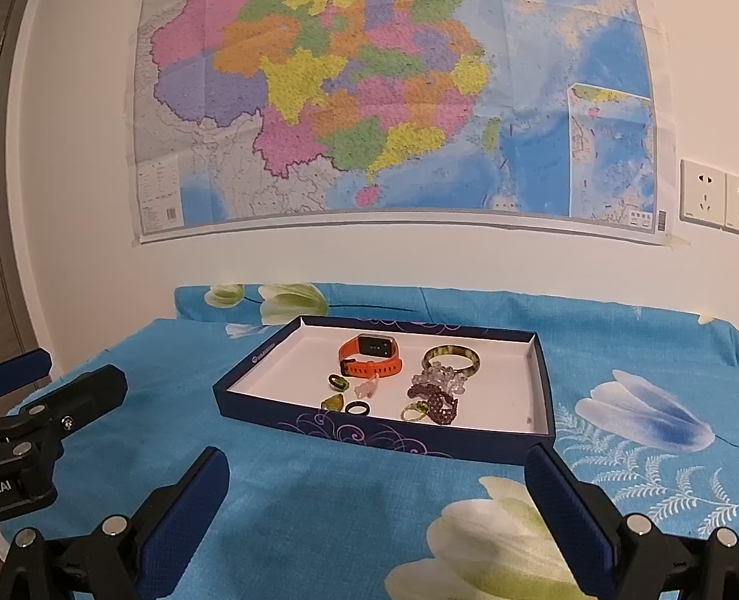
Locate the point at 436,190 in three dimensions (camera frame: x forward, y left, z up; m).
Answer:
(0.477, -0.089, 0.151)

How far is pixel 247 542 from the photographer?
0.186 metres

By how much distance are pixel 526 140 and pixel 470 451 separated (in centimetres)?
38.9

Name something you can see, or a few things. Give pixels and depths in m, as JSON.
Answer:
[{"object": "jewelry-filled box", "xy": [391, 441], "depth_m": 0.266}, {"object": "blue floral cloth", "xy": [312, 562], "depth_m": 0.174}]

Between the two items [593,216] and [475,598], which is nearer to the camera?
[475,598]

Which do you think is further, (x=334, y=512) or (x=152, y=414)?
(x=152, y=414)

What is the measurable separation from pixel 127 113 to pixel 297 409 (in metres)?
0.744

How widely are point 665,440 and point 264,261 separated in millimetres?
597

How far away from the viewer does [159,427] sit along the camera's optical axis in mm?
302

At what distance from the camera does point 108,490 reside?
0.710 feet

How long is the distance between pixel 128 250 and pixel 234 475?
670 mm

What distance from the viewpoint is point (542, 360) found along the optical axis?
13.23 inches

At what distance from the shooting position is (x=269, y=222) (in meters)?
0.565

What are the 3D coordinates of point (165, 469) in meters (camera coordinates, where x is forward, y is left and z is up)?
(0.248, 0.173, -0.137)

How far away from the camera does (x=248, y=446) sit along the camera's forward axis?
0.920 ft

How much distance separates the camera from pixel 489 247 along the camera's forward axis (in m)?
0.478

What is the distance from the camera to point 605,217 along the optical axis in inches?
16.27

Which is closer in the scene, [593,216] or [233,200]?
[593,216]
